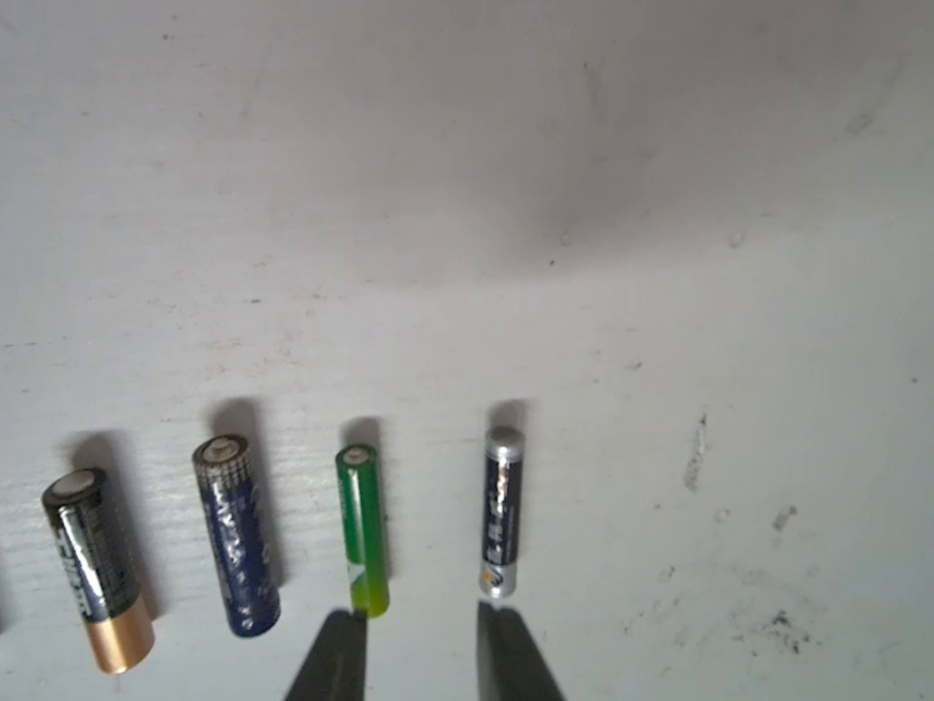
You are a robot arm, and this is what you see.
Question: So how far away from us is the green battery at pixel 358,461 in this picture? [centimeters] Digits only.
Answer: 14.1

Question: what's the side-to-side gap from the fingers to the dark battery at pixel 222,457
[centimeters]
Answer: left by 4.5

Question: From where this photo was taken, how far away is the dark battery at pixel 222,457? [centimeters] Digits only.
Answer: 13.7

